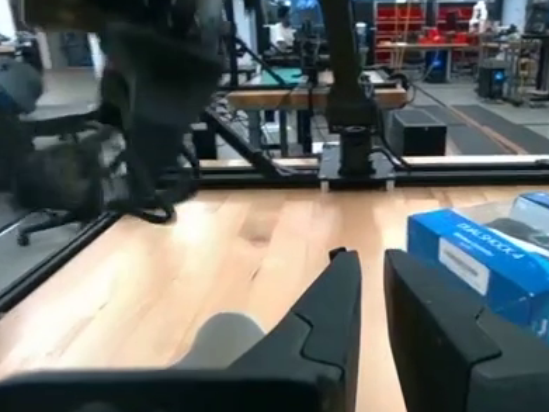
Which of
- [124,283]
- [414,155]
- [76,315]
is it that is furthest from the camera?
[414,155]

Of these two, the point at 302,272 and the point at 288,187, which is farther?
the point at 288,187

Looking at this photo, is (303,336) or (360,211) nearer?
(303,336)

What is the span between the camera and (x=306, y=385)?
0.108ft

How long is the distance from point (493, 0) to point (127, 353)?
6.065 m

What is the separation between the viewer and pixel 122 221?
70.5 centimetres

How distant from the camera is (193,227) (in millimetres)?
667

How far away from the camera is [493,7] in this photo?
514.0 centimetres

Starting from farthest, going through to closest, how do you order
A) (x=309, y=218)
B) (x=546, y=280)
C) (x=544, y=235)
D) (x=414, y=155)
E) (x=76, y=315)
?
(x=414, y=155) → (x=309, y=218) → (x=76, y=315) → (x=544, y=235) → (x=546, y=280)

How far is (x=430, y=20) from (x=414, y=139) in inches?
125.31

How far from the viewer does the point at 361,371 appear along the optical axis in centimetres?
36.0

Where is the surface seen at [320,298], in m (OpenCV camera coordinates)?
(0.008, 0.016, 0.077)

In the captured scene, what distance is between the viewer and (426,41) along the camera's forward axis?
5.356m

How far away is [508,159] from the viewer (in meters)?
0.838

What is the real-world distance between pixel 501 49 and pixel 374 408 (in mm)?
6114

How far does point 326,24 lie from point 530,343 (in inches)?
24.31

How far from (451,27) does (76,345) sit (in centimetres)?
587.7

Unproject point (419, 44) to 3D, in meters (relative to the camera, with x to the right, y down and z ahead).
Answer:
(1.791, -1.998, 5.326)

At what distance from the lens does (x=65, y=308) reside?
1.611ft

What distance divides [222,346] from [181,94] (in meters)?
0.157

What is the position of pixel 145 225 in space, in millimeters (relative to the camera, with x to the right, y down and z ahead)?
(-184, 28, 686)

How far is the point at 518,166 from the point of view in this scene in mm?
788

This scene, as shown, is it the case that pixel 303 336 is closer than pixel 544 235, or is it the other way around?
pixel 303 336
